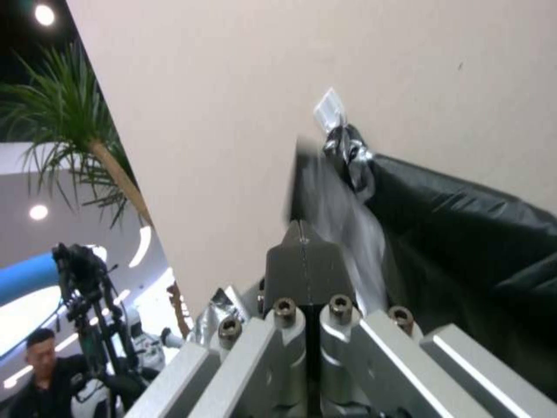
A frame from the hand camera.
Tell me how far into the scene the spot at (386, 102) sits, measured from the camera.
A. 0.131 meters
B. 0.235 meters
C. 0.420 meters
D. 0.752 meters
C
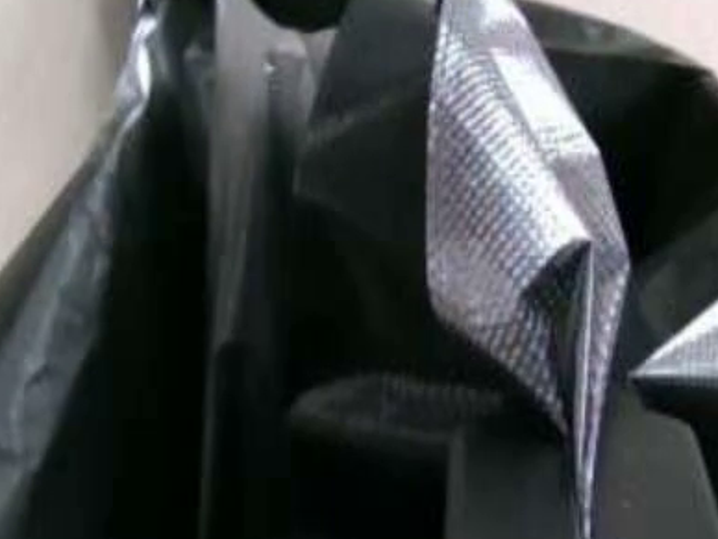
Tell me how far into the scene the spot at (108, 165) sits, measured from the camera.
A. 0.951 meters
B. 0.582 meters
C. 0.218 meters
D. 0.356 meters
C
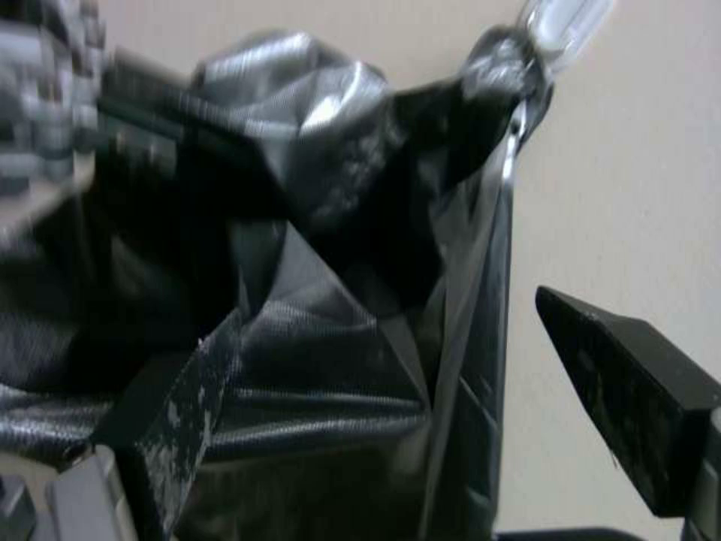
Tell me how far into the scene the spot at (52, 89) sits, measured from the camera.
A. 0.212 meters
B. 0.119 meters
B
